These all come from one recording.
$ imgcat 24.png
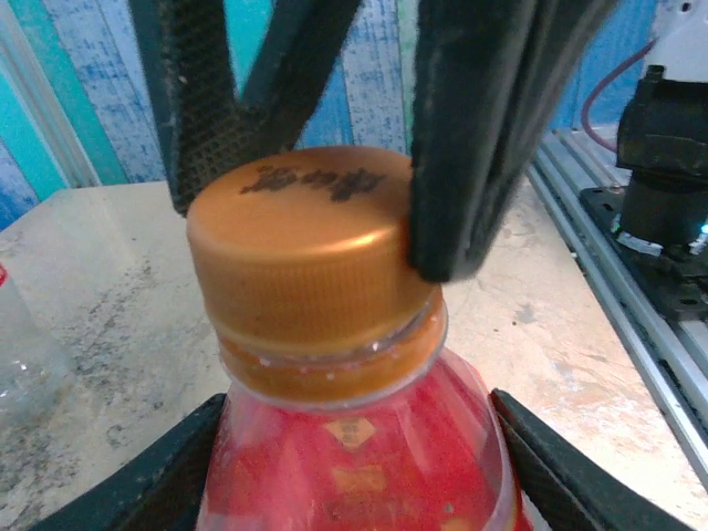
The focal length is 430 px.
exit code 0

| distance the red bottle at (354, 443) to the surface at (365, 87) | 62.7 cm |
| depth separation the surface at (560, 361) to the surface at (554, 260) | 9.2 cm |
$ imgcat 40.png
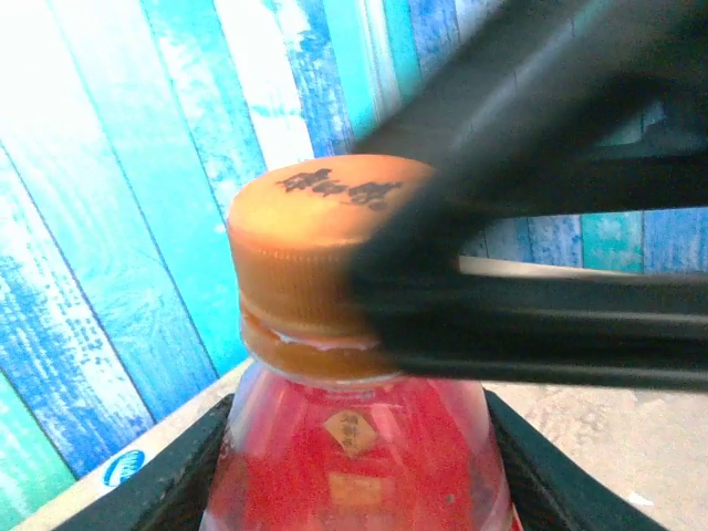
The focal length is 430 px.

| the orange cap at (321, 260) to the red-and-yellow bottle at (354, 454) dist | 2.8 cm |
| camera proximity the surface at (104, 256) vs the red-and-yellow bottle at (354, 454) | the red-and-yellow bottle at (354, 454) |
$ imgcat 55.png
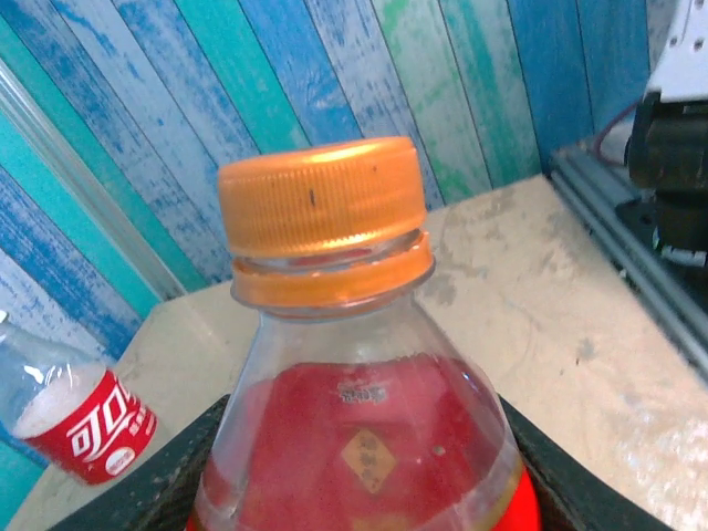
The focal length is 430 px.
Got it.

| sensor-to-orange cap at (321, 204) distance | 5.4 cm |
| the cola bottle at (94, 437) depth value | 30.5 cm |
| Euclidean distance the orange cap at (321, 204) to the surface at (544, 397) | 35.3 cm |
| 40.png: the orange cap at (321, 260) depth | 4.4 cm |
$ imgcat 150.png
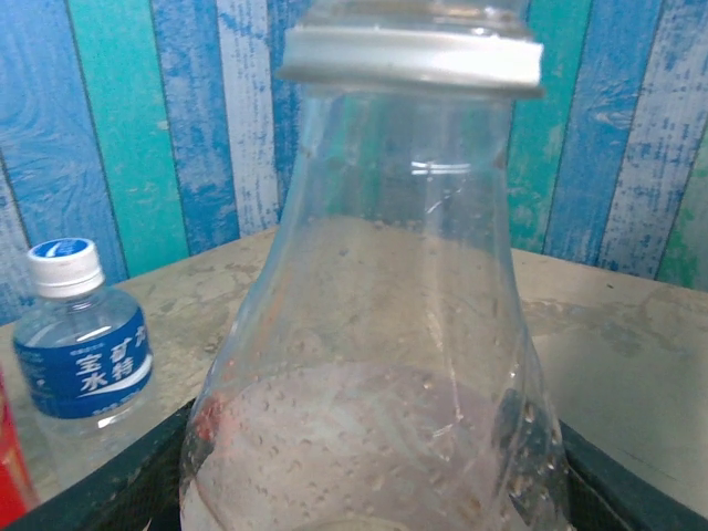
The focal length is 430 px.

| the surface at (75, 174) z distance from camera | 48.3 cm |
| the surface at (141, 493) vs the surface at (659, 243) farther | the surface at (659, 243) |
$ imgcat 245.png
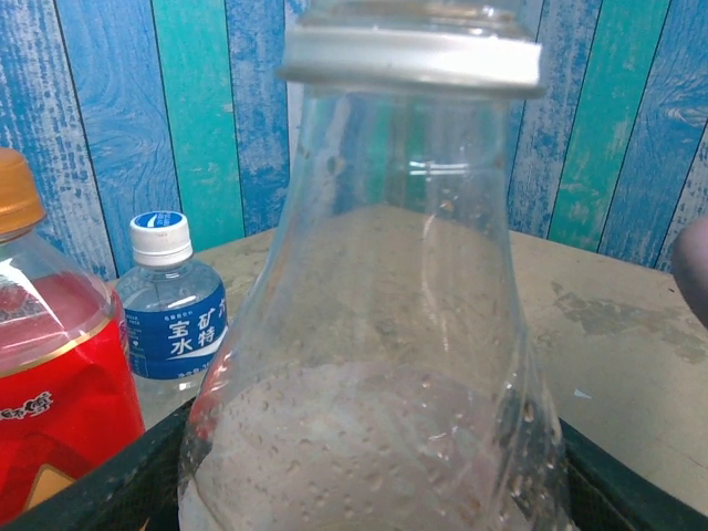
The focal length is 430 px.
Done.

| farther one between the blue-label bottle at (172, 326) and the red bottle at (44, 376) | the blue-label bottle |
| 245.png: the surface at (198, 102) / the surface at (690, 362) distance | 60.9 cm |
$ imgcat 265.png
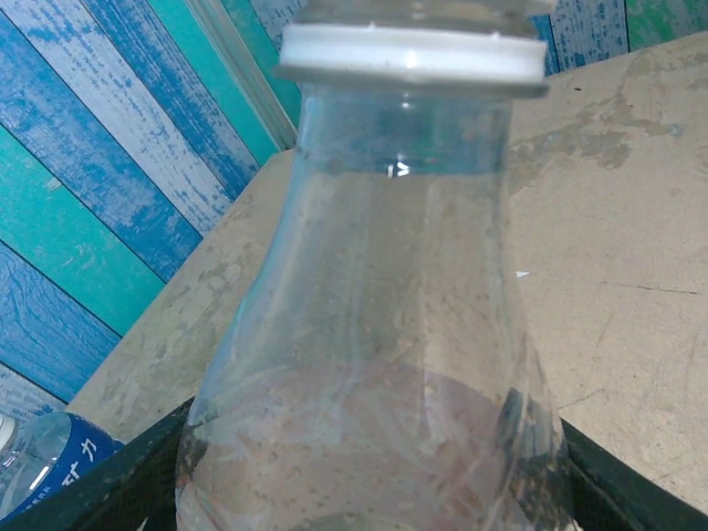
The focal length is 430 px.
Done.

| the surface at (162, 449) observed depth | 7.1 cm |
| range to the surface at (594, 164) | 37.7 cm |
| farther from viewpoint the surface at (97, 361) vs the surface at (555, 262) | the surface at (97, 361) |
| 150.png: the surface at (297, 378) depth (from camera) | 6.8 cm |
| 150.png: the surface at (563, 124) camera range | 63.6 cm |
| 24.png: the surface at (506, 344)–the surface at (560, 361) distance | 3.8 cm |
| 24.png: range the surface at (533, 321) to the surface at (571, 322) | 2.7 cm |
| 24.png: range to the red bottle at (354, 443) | 6.3 cm |
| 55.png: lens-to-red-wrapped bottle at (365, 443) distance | 5.9 cm |
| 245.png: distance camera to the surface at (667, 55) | 56.3 cm |
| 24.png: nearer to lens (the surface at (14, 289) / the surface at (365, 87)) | the surface at (14, 289) |
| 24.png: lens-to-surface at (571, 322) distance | 32.6 cm |
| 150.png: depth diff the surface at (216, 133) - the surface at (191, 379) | 25.2 cm |
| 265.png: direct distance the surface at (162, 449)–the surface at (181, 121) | 68.1 cm |
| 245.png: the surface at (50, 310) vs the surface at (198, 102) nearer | the surface at (50, 310) |
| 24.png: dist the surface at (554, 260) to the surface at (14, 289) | 42.3 cm |
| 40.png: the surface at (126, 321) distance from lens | 50.6 cm |
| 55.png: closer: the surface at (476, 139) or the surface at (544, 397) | the surface at (544, 397) |
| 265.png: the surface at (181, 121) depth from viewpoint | 65.8 cm |
